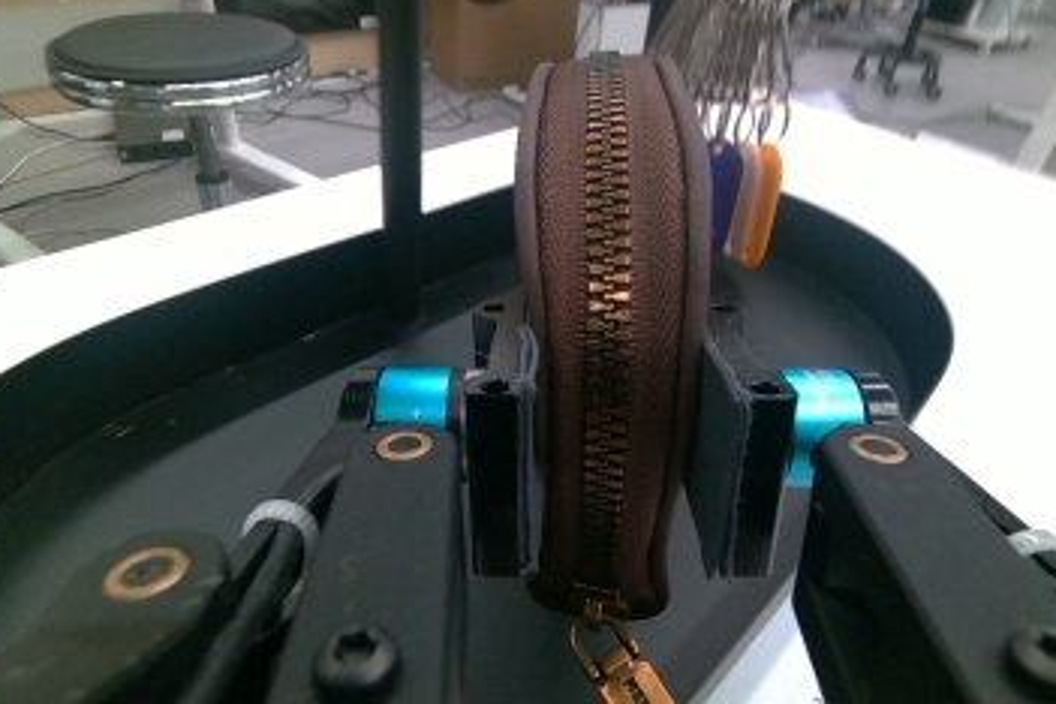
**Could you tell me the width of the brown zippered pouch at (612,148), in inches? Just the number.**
0.9

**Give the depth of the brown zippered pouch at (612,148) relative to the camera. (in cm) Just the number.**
8.5

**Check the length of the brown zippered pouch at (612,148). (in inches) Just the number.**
3.3

